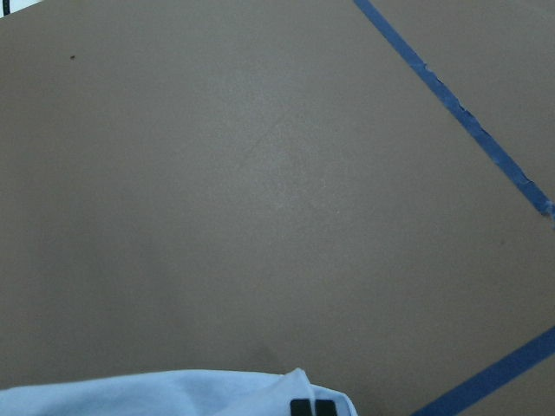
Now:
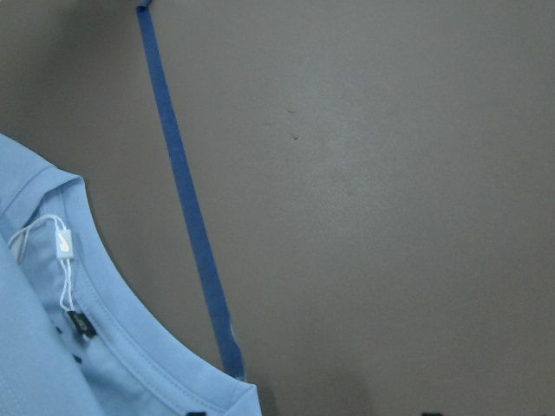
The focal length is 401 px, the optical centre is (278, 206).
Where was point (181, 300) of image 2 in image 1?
out of view
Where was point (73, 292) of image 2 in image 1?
out of view
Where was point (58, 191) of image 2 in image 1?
out of view
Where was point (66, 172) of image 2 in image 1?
out of view
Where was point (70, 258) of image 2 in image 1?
out of view
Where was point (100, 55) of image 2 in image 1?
out of view
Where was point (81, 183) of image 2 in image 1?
out of view
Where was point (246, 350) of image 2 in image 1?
out of view
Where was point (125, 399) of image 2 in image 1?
out of view
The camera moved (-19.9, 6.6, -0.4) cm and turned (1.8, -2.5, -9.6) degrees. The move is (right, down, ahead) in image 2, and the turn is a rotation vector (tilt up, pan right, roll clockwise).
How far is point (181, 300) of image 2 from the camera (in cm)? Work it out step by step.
In image 1: out of view, so can't triangulate
Estimated depth ≈ 20.9 cm
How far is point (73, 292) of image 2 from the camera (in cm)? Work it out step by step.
In image 1: out of view, so can't triangulate
Estimated depth ≈ 21.4 cm
